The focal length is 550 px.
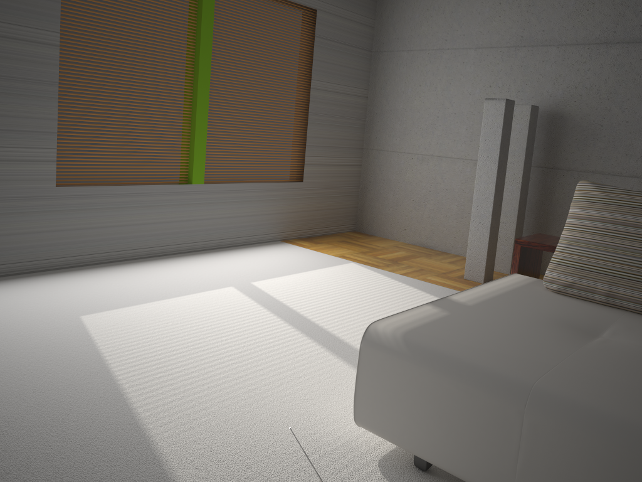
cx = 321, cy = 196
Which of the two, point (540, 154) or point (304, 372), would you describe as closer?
point (304, 372)

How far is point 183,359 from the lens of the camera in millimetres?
2968

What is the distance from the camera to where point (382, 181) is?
6970 millimetres

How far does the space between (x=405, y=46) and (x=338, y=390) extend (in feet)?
16.1

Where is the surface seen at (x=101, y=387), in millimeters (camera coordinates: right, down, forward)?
(-1026, 891, 2589)

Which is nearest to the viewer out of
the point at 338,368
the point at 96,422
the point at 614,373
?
the point at 614,373

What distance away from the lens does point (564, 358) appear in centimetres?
204

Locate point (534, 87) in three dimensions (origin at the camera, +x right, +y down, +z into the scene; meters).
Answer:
(2.19, -1.12, 5.68)

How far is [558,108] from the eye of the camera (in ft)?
18.2

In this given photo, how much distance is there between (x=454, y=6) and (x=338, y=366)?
4650 mm

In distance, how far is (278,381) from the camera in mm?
2799

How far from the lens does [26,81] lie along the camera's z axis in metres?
4.04

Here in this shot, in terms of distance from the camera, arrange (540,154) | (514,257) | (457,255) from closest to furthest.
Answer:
(514,257)
(540,154)
(457,255)

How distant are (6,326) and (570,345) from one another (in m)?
2.98

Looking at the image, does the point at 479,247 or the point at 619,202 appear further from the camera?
the point at 479,247

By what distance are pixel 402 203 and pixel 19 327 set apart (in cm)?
456

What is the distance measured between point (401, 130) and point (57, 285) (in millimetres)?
4237

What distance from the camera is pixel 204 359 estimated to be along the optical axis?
118 inches

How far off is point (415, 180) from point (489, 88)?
4.49 ft

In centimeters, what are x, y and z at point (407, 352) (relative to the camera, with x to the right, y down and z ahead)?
(32, 59, 209)

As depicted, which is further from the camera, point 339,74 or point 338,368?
point 339,74

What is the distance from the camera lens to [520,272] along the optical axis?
3.45 m

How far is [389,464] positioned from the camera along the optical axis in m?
2.18
